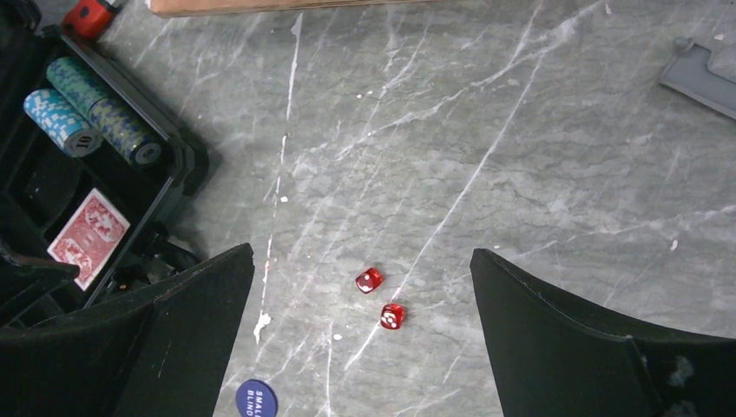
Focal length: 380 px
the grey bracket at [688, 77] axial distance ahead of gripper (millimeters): 166
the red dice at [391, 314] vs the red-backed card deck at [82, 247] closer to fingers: red dice
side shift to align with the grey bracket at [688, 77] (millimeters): 234 to the right
